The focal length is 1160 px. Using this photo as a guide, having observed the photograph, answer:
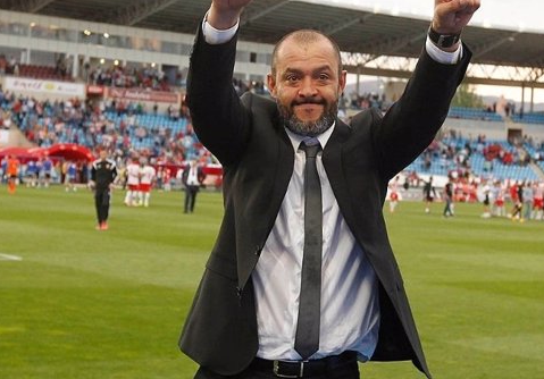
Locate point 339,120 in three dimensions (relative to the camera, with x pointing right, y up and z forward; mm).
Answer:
(247, 254, 4294)

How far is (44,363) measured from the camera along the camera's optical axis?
31.6 feet

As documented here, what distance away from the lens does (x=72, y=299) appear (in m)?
13.7

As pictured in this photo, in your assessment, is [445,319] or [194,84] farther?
[445,319]

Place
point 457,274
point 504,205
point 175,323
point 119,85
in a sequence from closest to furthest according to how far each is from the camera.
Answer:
point 175,323 < point 457,274 < point 504,205 < point 119,85

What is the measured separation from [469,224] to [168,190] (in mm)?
24779

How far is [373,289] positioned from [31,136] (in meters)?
60.2

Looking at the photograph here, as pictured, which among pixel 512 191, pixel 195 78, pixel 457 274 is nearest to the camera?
pixel 195 78

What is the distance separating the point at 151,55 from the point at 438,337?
63010 millimetres

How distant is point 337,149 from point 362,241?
351 mm

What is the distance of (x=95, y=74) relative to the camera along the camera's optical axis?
71.1 m

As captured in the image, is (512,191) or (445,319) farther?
(512,191)

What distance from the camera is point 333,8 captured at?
71.9 metres

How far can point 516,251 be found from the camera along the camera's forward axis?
85.5 feet

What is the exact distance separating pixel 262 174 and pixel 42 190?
157 feet

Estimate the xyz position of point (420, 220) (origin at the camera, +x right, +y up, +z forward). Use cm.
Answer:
(506, -106, 3948)

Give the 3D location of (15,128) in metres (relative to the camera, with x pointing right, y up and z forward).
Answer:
(-13.76, 3.26, 62.92)

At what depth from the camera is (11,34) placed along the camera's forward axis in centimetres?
6875

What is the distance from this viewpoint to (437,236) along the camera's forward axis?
3012 cm

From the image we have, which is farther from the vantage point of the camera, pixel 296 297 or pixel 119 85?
pixel 119 85

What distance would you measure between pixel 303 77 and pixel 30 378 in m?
5.61

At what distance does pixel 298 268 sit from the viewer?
160 inches

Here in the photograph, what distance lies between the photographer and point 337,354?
13.5 ft
